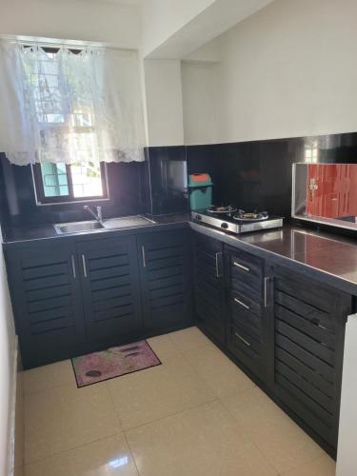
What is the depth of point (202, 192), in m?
3.137
